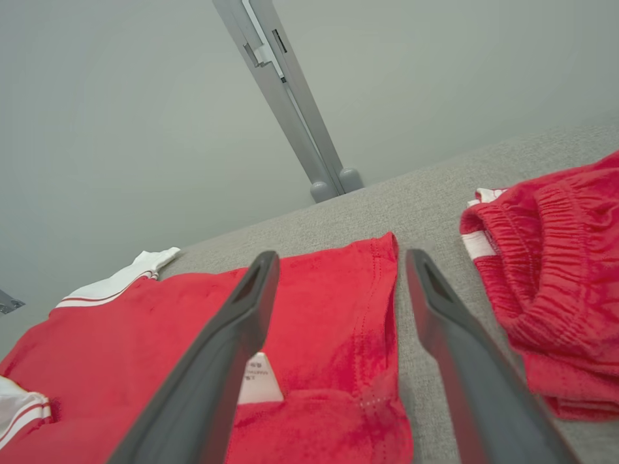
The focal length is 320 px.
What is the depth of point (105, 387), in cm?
21.9
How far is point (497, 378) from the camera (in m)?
0.06
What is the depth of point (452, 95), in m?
0.45
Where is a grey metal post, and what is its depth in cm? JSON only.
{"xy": [285, 98], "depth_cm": 46.9}
